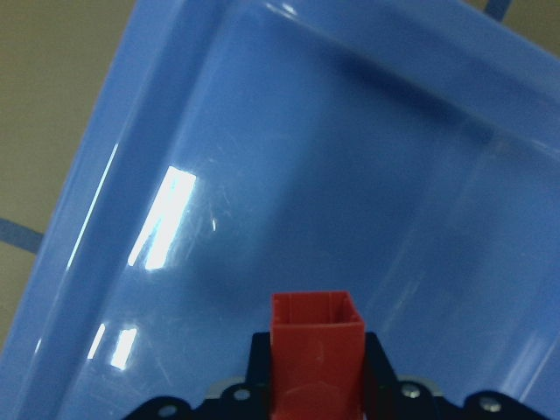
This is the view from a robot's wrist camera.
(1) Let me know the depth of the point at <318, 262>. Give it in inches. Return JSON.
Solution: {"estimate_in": 7.1}
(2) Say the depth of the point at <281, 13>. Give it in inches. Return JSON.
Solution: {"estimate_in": 6.3}
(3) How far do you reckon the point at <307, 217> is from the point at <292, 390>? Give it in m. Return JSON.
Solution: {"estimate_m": 0.072}
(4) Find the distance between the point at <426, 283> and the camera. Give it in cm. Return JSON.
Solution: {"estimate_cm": 18.7}
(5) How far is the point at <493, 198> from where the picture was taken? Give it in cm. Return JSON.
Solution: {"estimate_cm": 18.4}
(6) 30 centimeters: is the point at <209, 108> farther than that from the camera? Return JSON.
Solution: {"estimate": false}
